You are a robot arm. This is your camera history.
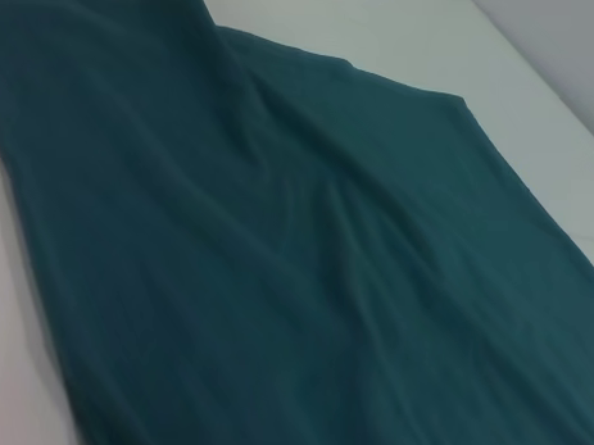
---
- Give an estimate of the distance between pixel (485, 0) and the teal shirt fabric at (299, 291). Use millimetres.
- ~925 millimeters
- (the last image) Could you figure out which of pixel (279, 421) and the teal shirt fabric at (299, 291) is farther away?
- the teal shirt fabric at (299, 291)
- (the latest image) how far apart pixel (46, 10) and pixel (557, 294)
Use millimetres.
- ~412 millimeters
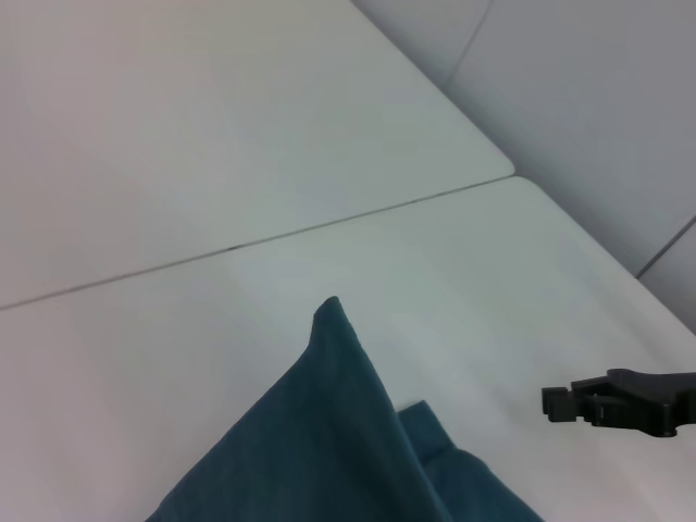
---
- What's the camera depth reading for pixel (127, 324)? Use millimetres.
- ~504 millimeters
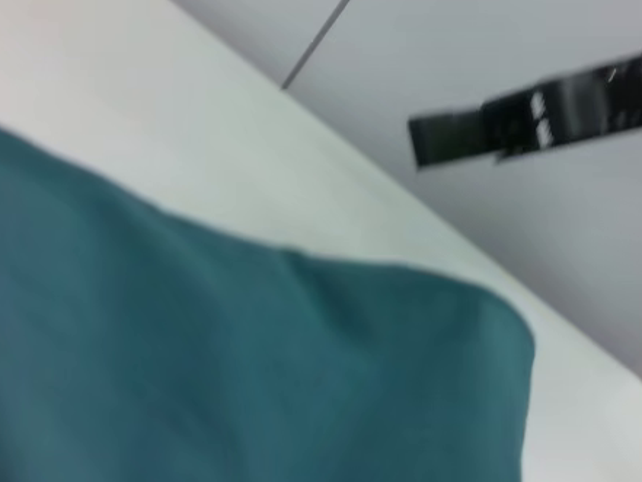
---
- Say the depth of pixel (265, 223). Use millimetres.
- ~489 millimeters
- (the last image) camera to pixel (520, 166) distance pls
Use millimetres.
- ~727 millimeters
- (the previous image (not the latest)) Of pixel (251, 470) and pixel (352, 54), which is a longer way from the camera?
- pixel (352, 54)
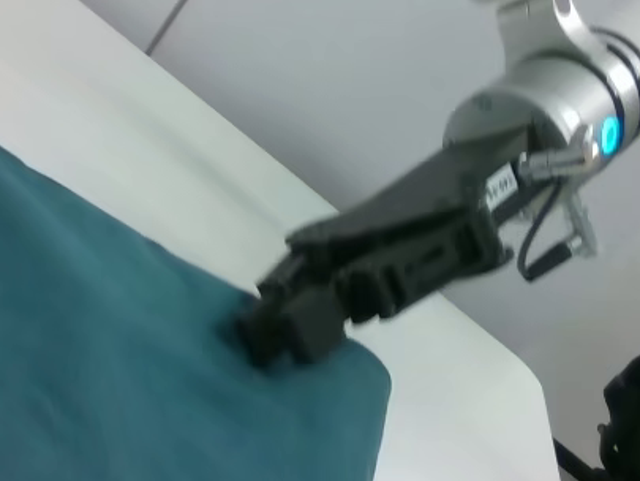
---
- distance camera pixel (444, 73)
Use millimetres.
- ~734 millimeters
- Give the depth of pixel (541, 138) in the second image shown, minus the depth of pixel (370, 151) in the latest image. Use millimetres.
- 144 millimeters
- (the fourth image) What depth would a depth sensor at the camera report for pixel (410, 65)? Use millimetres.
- ~735 millimeters
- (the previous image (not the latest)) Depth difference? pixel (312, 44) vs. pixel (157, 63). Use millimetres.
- ~153 millimeters
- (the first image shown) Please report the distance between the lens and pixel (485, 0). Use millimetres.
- ~1210 millimeters
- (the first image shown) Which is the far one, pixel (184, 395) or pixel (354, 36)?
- pixel (354, 36)
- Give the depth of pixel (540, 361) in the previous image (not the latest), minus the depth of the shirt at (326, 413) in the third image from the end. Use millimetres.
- 100 millimeters
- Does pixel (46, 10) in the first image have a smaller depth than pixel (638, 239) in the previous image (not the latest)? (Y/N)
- Y
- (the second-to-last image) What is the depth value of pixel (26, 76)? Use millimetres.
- ~449 millimeters
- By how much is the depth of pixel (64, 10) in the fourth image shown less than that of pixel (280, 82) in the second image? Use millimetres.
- 146 millimeters
